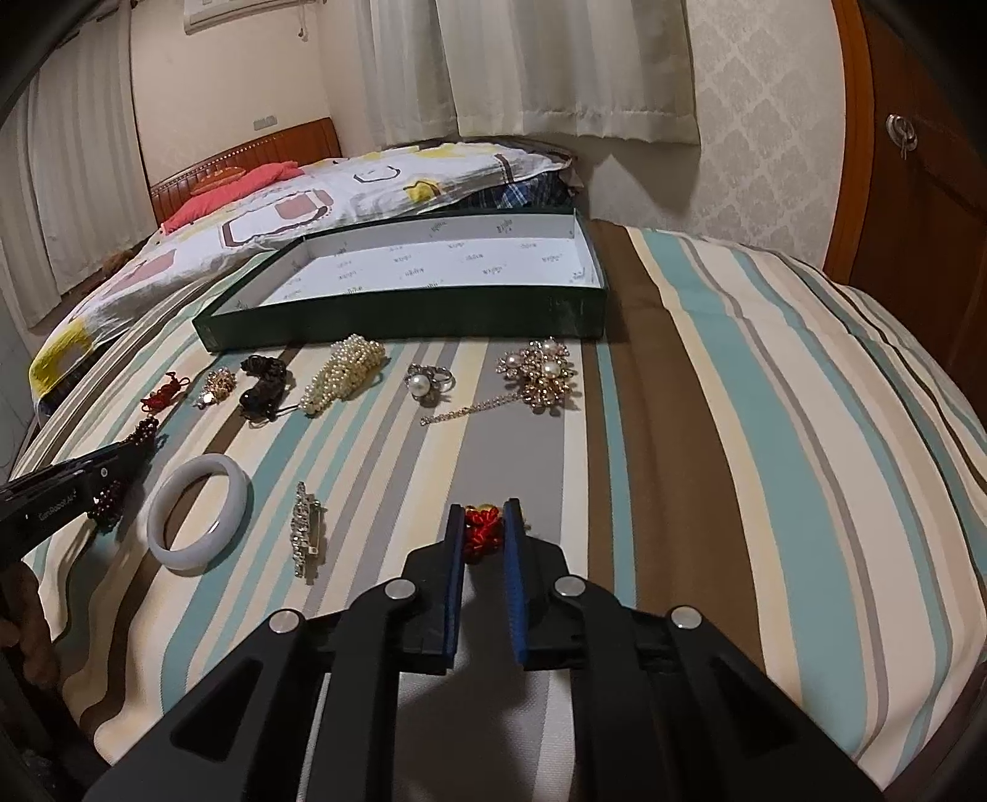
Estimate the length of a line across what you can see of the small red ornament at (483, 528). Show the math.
Physical size: about 1.8 cm
Edge pixels: (483, 505), (483, 556)
Size in the image = 556 - 505 = 51 px
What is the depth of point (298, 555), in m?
0.13
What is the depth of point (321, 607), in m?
0.12
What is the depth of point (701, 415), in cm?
16.6
